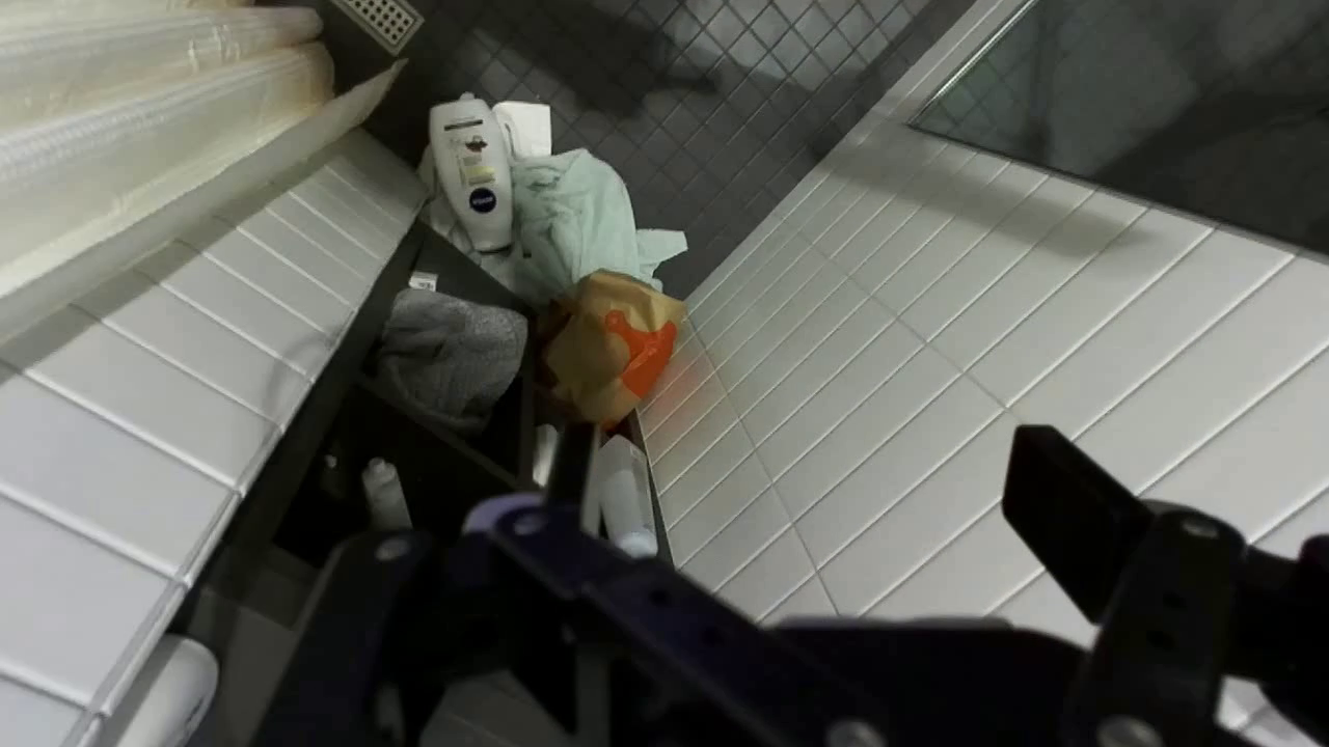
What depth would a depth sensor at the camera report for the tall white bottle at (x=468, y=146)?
Its depth is about 114.2 cm.

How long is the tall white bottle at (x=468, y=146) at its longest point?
I make the tall white bottle at (x=468, y=146) about 22.5 cm.

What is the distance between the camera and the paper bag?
Maybe 105.4 cm.

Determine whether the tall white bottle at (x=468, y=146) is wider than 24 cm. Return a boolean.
false

